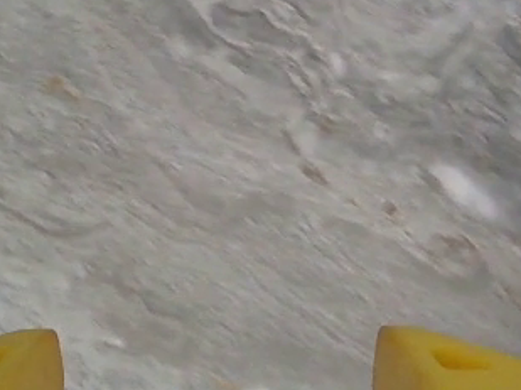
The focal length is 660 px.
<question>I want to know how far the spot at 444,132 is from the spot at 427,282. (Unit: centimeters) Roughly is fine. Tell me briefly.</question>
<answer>I'd say 6 centimetres.</answer>
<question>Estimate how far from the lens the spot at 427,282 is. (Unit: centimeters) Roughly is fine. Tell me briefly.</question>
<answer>26 centimetres or so.</answer>
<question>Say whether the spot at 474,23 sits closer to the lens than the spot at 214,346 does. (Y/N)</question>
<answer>N</answer>
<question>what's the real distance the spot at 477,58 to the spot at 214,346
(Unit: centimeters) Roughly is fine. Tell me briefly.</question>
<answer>Estimated: 16 centimetres.</answer>
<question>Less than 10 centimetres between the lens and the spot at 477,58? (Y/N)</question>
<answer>N</answer>
